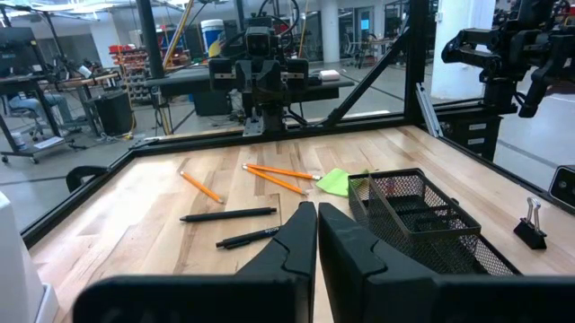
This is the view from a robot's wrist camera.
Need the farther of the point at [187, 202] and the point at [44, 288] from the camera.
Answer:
The point at [187, 202].
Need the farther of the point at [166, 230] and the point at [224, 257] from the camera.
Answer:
The point at [166, 230].
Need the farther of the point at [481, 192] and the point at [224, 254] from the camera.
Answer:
The point at [481, 192].
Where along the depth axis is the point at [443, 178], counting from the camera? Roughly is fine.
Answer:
About 43 cm.
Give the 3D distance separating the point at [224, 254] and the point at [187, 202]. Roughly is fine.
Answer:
About 13 cm.
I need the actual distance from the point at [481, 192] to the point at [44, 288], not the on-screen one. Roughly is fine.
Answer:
About 52 cm.
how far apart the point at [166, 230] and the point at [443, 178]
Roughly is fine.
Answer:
About 39 cm.
